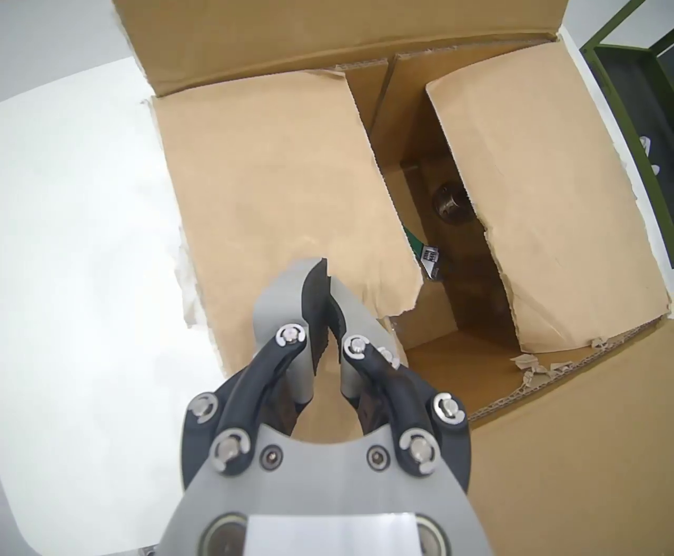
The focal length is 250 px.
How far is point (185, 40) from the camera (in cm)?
12.7
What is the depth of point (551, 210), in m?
0.181
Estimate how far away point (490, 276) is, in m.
0.296
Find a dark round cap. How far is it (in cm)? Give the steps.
Position in the image: (446, 204)
Endpoints: (444, 184), (459, 224)
Apparent span = sqrt((459 - 444)^2 + (224 - 184)^2) = 43 px
True span ≈ 5.5 cm
Depth = focal length * true span / apparent span = 250 * 5.5 / 43 = 32.0 cm
